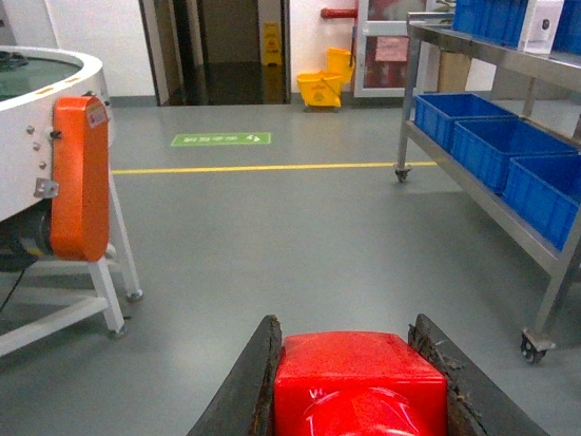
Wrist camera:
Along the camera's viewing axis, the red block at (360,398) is 3 inches out.
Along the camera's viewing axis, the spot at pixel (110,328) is 59 inches out.
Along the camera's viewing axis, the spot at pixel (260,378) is 3 inches out.
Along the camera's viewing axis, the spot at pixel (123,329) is 61 inches out.
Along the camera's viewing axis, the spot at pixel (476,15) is 76 inches out.
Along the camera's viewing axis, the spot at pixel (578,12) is 56 inches out.
